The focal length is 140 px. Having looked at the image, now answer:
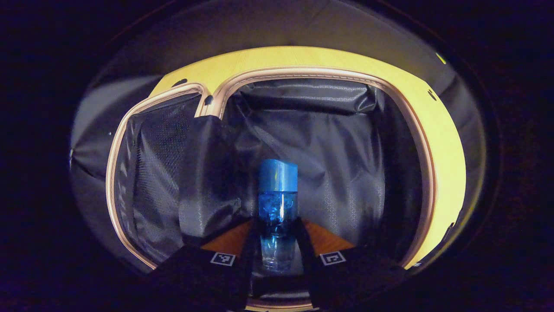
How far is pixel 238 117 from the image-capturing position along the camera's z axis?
16.3cm

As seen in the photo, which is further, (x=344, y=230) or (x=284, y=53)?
(x=284, y=53)

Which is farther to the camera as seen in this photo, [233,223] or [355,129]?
[355,129]

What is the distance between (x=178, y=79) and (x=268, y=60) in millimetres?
261

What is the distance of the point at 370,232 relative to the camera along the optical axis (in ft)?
0.45

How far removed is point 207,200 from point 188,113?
0.409 feet

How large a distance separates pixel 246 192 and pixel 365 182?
0.489ft

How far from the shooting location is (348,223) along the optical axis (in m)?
0.14

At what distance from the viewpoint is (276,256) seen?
110mm

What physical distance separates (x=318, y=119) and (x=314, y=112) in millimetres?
13

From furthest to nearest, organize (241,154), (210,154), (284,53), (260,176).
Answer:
(284,53) > (241,154) > (260,176) > (210,154)

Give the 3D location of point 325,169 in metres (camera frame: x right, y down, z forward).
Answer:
(0.055, 0.014, 0.162)

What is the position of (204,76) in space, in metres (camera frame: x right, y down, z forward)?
(-0.183, -0.229, 0.245)

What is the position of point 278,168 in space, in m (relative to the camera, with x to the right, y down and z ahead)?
(-0.002, 0.010, 0.131)

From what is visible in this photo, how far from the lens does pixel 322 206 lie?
5.85 inches

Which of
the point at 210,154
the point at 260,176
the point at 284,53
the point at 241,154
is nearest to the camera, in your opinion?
the point at 210,154

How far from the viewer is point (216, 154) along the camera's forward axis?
0.12 metres

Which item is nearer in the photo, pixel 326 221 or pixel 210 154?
pixel 210 154

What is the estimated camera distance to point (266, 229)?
11.9cm

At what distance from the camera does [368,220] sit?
5.63 inches

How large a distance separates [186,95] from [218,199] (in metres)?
0.17

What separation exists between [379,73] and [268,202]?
423 mm

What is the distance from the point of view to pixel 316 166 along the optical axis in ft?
0.53
